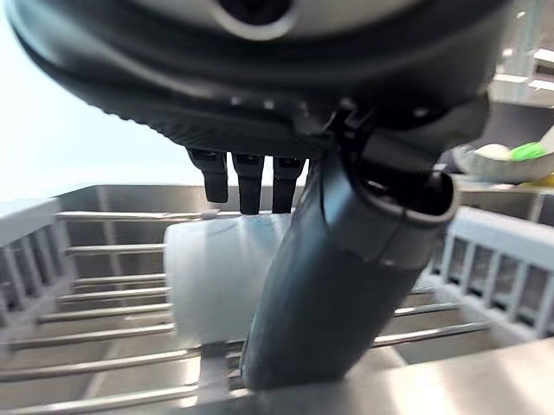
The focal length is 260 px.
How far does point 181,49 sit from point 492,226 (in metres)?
0.239

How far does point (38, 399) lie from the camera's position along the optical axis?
0.136 metres

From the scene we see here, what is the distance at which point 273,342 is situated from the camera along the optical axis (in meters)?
0.081

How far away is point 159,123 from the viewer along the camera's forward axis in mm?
63

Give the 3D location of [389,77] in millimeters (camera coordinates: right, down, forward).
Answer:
(18, -25, 47)

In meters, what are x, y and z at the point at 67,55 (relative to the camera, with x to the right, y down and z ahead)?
(-0.039, -0.028, 0.045)

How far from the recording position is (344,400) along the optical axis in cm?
7.8

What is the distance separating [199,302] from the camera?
120 mm

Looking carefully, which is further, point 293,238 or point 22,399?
point 22,399

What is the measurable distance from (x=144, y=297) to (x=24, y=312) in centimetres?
7.4

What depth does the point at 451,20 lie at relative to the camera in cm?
3.9

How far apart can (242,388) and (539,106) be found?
3.553 ft

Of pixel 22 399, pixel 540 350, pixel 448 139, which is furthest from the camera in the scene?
pixel 22 399

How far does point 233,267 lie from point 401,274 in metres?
0.086

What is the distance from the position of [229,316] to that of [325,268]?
0.078 meters

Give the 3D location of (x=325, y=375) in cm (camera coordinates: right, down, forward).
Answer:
(1.1, 5.0, 8.3)

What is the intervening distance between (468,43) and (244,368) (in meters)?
0.115

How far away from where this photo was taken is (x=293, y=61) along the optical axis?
0.045 m

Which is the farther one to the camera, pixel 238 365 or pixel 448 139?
pixel 238 365

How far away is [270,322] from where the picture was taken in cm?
7.9

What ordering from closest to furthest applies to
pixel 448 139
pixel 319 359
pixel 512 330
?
pixel 448 139, pixel 319 359, pixel 512 330

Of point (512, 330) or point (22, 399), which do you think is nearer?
point (22, 399)

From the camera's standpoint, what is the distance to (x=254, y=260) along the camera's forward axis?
131 mm
